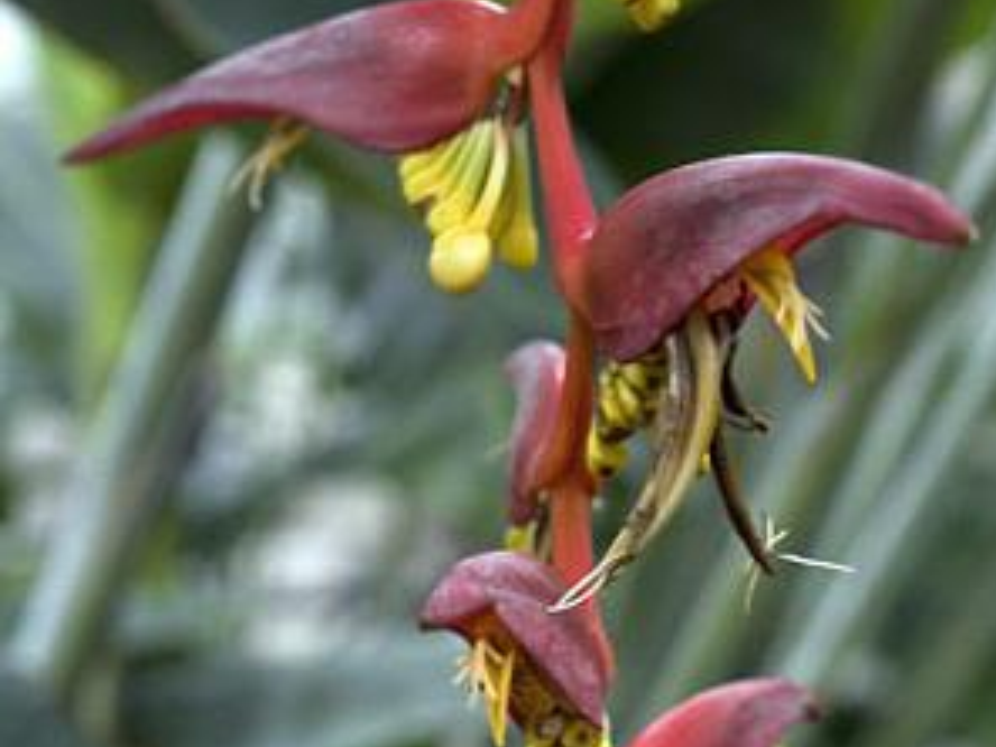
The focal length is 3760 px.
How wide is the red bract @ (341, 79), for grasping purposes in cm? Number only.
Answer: 3.1
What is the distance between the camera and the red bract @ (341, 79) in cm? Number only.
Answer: 87.8
